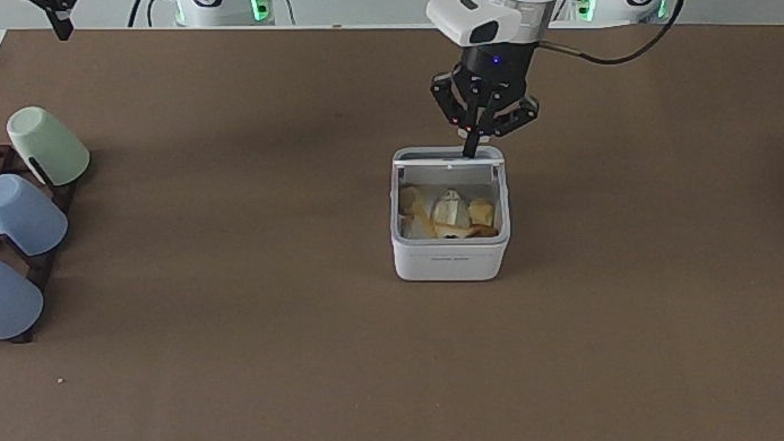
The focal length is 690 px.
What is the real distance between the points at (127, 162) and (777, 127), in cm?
102.6
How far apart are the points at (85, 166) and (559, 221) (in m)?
0.705
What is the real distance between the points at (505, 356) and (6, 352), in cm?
63.5
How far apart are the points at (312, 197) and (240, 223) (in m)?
0.110
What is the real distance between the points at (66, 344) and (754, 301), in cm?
91.2
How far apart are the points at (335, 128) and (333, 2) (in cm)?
100.9
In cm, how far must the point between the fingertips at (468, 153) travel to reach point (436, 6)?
21.9
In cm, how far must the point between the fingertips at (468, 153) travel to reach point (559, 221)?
24.2
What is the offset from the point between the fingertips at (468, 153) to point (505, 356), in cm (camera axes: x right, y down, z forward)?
5.0, 26.3, 5.0
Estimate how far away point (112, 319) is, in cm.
91.6
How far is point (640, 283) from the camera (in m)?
0.961
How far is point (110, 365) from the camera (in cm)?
88.0
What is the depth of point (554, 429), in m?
0.844
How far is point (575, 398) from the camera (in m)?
0.865
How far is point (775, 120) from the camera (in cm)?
113.2
